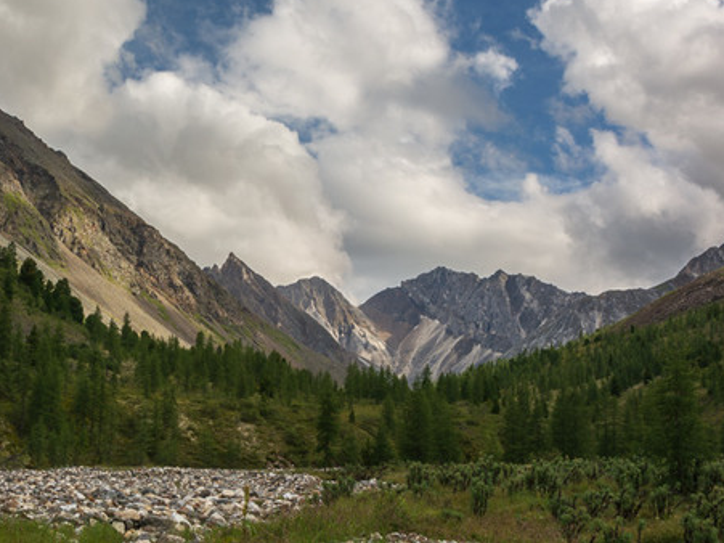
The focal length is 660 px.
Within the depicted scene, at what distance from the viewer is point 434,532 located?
18.4 meters

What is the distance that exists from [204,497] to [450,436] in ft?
190

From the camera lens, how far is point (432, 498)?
84.5ft

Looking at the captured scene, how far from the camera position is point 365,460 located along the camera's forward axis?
7083 centimetres

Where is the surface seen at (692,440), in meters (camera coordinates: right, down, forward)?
(12.61, 6.89, 29.37)

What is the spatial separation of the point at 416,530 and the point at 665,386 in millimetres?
17020

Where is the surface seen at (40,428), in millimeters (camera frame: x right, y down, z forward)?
(-28007, 13660, 52555)

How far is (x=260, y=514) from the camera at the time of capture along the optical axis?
65.3 ft

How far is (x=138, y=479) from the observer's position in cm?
3361

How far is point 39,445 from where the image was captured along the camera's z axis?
169 ft

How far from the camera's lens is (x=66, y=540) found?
13.2 metres

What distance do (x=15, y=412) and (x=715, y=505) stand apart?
61735 mm

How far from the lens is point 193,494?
2485 centimetres

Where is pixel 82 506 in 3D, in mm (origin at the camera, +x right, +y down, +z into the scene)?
(-8391, 7040, 18213)

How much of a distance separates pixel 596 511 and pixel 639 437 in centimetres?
6265

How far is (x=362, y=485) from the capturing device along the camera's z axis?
111ft
